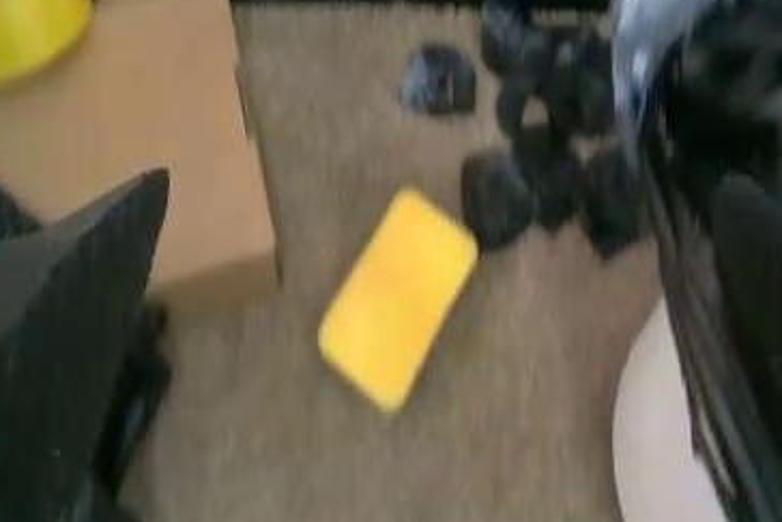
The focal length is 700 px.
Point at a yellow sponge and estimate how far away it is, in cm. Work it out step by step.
Pixel: (389, 310)
Endpoints: (351, 275), (441, 321)
Size in pixels = √((441 - 351)² + (321 - 275)²) = 101 px
Actual size ≈ 6.8 cm
Distance from the camera = focal length · actual size / size in pixels = 700 · 6.8 / 101 = 47.1 cm
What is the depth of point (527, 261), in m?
0.536
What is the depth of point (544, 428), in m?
0.489
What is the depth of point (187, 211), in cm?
47.4
